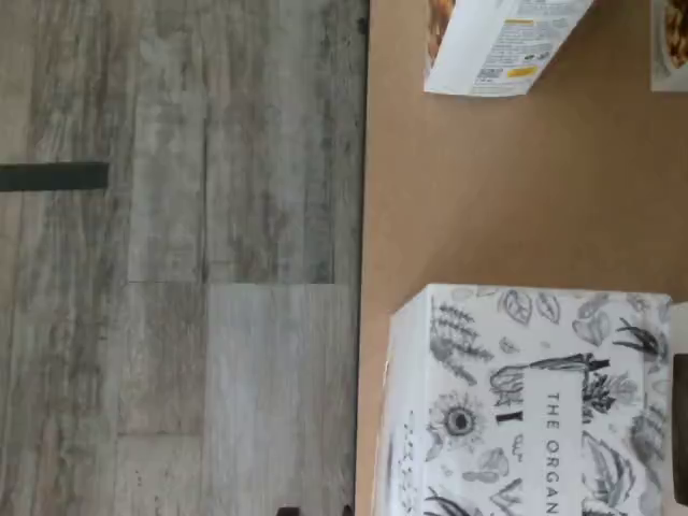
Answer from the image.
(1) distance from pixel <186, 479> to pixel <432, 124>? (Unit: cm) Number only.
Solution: 26.4
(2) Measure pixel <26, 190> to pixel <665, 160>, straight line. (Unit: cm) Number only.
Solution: 39.6
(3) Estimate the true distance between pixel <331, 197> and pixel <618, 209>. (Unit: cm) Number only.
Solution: 17.8
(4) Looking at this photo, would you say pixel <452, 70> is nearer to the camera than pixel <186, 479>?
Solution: Yes.
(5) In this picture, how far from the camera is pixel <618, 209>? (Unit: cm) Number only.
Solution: 36.0
